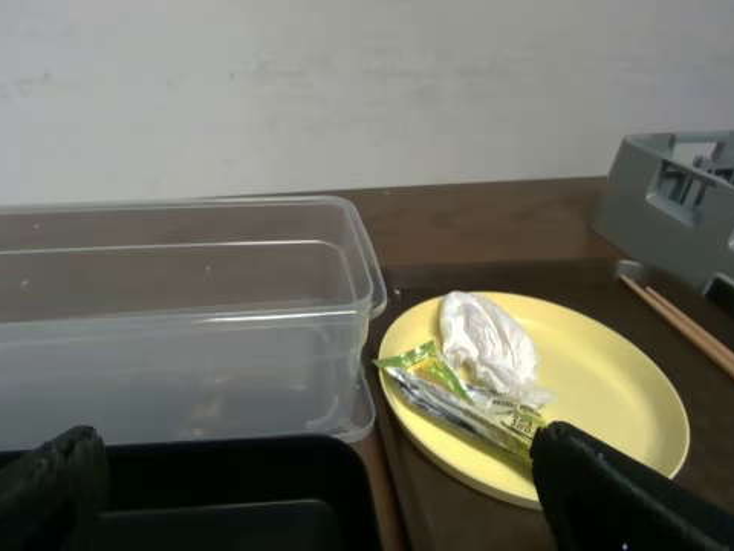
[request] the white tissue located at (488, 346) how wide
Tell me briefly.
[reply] That'd be about 0.074 m.
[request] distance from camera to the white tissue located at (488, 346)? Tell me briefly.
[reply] Estimated at 0.334 m.
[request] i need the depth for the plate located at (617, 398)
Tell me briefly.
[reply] Depth: 0.322 m.
